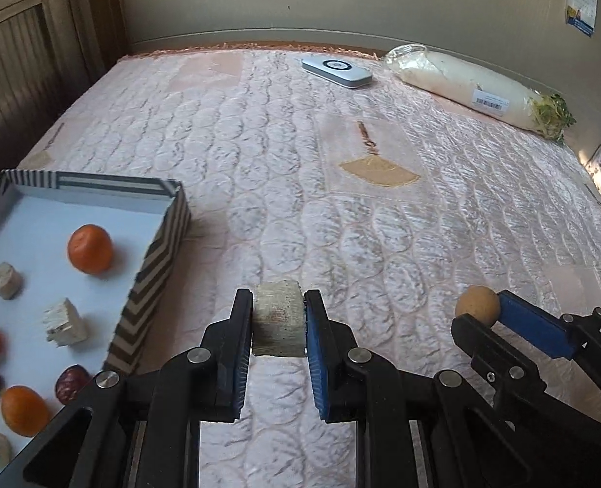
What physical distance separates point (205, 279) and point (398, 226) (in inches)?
5.75

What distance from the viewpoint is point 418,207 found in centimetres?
23.8

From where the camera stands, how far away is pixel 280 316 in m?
0.11

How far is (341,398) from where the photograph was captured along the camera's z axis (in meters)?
0.07

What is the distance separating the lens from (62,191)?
0.651 ft

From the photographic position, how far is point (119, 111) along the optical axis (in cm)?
30.7

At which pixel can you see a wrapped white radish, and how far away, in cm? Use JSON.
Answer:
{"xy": [475, 90], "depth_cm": 33.3}

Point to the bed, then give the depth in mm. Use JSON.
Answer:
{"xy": [378, 183], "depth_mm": 251}

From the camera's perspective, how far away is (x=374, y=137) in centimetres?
29.5

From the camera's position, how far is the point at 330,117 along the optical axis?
1.016 feet

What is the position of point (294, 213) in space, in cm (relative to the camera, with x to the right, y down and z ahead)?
(-0.4, -2.3, 22.4)

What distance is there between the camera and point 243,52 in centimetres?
42.2

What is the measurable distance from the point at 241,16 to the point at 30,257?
0.66 meters

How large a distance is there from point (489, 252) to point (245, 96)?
1.019ft

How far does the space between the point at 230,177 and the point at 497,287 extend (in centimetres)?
23.4

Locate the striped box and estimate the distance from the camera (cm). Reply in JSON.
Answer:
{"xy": [153, 271], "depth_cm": 15.8}

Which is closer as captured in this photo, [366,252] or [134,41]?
[366,252]

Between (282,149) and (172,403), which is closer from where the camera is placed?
(172,403)

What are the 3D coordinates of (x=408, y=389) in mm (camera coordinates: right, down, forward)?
(29, 39, 70)

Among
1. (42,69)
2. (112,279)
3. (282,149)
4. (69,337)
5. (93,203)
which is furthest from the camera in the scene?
(42,69)
